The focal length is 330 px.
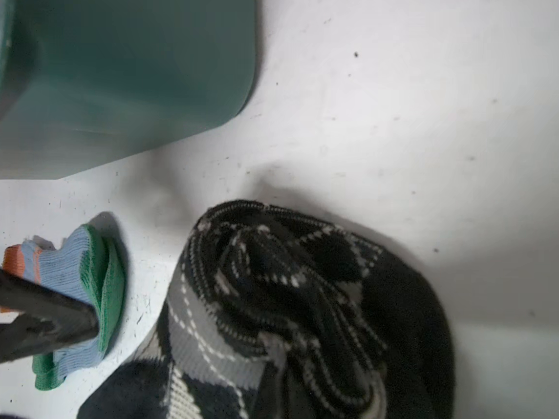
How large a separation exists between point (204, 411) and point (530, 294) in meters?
0.094

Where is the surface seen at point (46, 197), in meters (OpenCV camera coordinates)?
(-0.254, -0.014, 0.359)

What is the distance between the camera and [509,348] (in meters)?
0.078

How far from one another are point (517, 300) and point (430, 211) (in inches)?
1.04

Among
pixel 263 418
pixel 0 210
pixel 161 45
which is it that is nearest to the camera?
pixel 263 418

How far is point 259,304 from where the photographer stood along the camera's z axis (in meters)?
0.093

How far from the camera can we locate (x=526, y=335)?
76 mm

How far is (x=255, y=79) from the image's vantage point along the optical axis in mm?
130

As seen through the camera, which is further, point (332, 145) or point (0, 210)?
point (0, 210)

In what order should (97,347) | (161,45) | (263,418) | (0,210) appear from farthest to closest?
(0,210), (97,347), (161,45), (263,418)

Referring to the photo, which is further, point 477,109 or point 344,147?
point 344,147

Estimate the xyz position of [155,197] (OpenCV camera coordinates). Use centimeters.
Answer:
(-7.3, -0.7, 19.3)

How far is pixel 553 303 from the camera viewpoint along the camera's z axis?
7.2 cm

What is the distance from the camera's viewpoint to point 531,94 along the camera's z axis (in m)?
0.071

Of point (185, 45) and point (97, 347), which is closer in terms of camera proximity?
point (185, 45)

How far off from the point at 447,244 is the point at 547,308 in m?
0.023

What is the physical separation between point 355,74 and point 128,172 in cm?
17.3

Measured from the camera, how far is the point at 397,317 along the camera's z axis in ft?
0.286

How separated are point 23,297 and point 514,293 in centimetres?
15.6

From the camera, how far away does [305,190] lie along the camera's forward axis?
11.4 cm

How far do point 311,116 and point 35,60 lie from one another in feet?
0.255

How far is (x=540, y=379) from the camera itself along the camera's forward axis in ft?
0.245

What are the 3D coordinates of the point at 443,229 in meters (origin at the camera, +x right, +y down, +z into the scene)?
(0.043, 0.005, 0.086)
